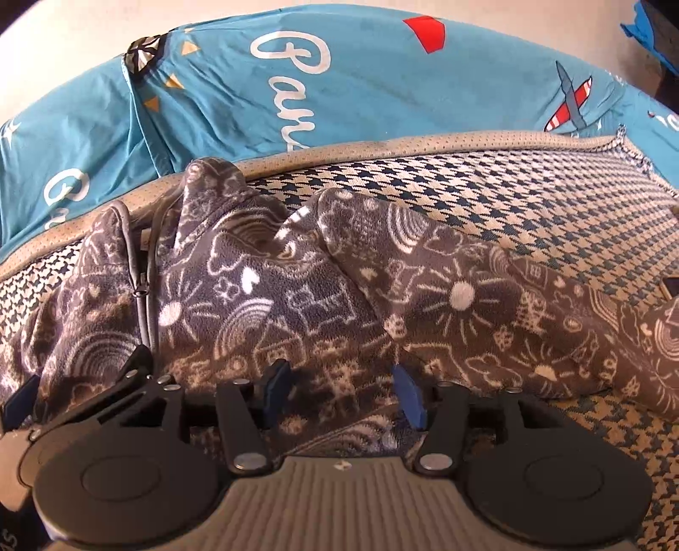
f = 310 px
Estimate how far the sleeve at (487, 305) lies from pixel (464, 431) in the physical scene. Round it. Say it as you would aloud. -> five inches
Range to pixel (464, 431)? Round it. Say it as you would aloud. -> three inches
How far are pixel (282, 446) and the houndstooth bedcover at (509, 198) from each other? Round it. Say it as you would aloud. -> twelve inches
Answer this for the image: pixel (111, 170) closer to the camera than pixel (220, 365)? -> no
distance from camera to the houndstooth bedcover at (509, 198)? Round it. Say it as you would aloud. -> eleven inches
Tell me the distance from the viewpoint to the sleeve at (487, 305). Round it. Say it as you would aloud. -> seven inches
